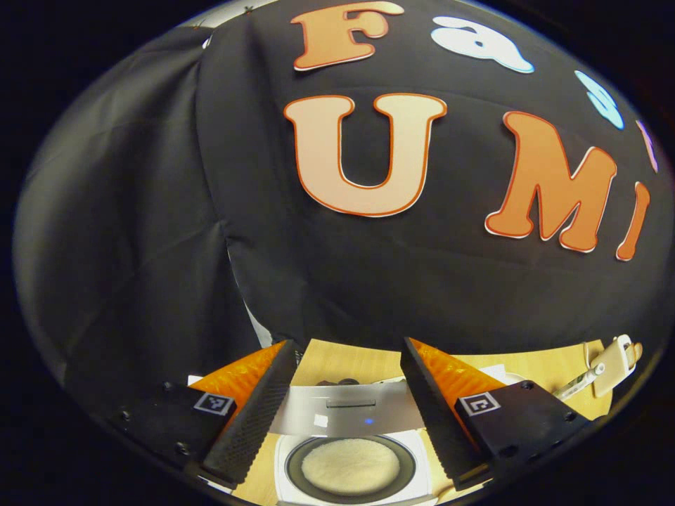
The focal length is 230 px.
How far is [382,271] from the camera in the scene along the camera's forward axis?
0.54 m

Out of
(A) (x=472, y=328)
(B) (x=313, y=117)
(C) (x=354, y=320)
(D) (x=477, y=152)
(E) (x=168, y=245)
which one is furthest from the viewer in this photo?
(C) (x=354, y=320)

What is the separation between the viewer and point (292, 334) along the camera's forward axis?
2.910 feet

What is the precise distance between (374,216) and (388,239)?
0.07 metres

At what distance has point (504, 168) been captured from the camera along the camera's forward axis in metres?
0.31

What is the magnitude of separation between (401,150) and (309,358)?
0.61m

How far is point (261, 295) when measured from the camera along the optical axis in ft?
2.49

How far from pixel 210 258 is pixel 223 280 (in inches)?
4.12

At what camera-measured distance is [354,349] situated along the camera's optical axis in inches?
22.77

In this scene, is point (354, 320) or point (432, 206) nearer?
point (432, 206)

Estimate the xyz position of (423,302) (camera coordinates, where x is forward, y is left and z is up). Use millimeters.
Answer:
(541, -223, -146)

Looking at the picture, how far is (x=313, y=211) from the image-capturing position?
1.733ft

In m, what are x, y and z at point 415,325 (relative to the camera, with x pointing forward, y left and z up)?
(0.595, -0.224, -0.238)

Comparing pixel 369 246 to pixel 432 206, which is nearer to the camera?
pixel 432 206

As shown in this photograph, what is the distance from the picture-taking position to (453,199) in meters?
0.39

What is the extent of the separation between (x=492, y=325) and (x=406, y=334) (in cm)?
26.7

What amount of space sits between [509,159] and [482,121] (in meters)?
0.10

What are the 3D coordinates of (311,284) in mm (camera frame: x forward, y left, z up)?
(694, 81, -113)

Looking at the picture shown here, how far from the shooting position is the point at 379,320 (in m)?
0.64

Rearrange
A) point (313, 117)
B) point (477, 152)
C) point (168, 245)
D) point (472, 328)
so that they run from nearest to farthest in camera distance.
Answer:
point (477, 152)
point (313, 117)
point (168, 245)
point (472, 328)

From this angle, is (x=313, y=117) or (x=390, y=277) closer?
(x=313, y=117)

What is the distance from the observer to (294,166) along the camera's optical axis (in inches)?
18.90

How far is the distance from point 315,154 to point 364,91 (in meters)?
0.19
